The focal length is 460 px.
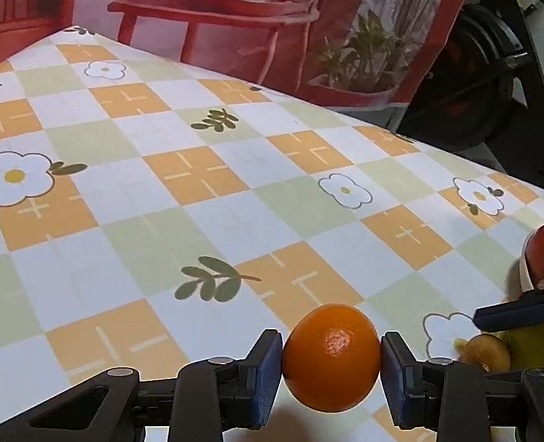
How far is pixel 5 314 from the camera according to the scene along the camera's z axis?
187mm

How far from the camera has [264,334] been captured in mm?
145

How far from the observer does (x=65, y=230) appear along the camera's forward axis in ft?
0.777

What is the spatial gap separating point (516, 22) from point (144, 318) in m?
1.318

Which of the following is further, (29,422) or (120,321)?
(120,321)

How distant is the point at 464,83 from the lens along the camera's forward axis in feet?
4.099

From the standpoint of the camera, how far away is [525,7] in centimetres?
106.8

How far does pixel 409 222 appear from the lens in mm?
334

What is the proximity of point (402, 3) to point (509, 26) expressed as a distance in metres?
0.384

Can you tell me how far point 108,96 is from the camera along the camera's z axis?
355mm

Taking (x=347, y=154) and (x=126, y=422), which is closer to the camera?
(x=126, y=422)

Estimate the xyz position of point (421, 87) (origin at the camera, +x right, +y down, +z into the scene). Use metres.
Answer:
(0.467, -0.431, 1.364)

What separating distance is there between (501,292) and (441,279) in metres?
0.054

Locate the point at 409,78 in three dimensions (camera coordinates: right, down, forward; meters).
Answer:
(0.386, -0.416, 1.234)

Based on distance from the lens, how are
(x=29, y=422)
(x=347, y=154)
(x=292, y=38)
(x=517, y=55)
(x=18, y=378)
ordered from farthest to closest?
1. (x=517, y=55)
2. (x=292, y=38)
3. (x=347, y=154)
4. (x=18, y=378)
5. (x=29, y=422)

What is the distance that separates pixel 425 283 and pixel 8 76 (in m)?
0.379

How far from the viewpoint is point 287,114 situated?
1.360 feet

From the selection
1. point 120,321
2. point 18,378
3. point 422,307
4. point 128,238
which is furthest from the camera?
point 422,307

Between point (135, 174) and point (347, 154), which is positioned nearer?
point (135, 174)

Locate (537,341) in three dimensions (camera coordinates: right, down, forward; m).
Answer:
(0.146, 0.067, 0.217)

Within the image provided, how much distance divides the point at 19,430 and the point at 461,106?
4.679 ft

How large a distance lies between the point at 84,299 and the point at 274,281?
10.4cm

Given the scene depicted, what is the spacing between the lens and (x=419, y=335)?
0.250m
